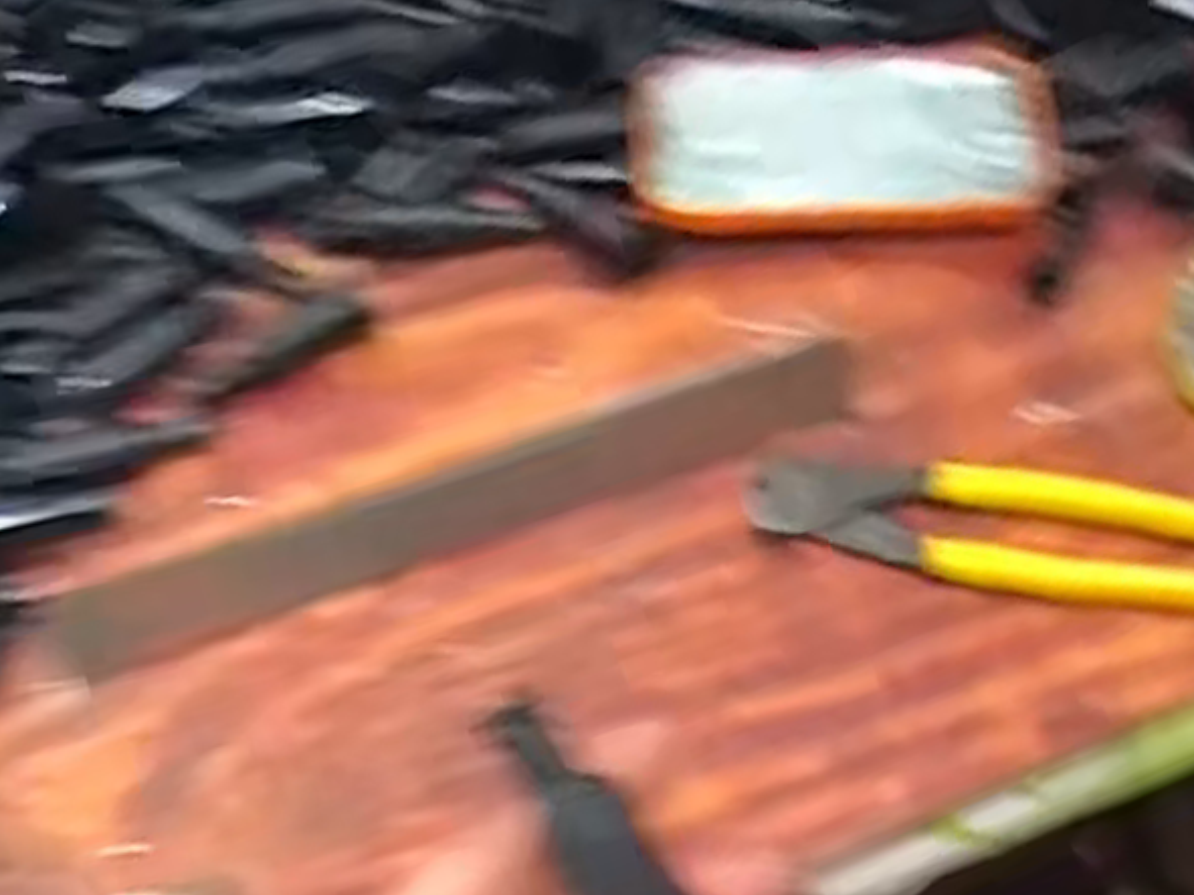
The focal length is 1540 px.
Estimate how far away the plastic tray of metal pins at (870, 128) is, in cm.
57.7
